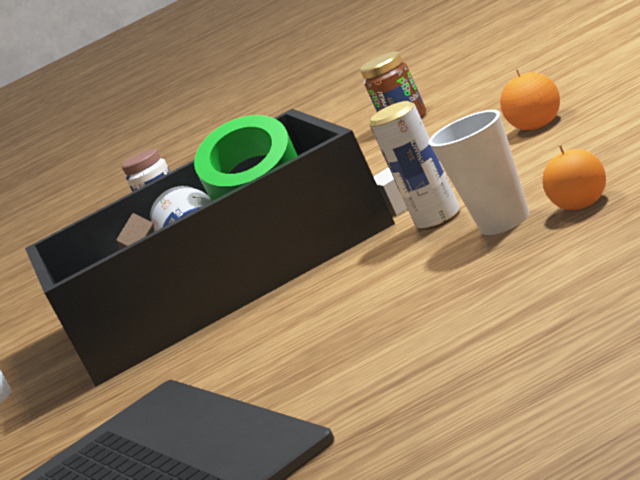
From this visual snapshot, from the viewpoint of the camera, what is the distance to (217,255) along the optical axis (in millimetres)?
1565

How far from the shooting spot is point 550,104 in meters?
1.680

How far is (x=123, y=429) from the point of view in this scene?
136.7 centimetres

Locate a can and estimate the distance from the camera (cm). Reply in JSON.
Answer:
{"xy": [414, 165], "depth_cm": 151.7}

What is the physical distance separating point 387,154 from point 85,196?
3.646ft

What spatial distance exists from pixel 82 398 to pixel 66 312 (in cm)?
9.5

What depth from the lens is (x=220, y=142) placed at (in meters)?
1.658

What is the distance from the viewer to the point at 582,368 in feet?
3.590

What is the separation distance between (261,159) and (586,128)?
1.386 ft

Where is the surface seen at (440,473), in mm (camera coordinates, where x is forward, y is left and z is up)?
(1041, -88, -170)

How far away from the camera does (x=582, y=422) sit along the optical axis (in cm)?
101.8

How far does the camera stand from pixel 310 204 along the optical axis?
5.198ft

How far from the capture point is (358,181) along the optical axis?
62.79 inches

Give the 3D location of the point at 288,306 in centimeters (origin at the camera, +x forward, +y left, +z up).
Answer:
(152.0, 3.4, -7.1)

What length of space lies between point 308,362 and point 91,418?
26.4 centimetres

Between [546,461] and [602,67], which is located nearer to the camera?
[546,461]

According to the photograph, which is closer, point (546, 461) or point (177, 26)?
point (546, 461)

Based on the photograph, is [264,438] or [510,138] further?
[510,138]

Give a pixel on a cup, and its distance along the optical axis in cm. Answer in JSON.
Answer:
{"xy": [482, 170], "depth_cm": 141.3}
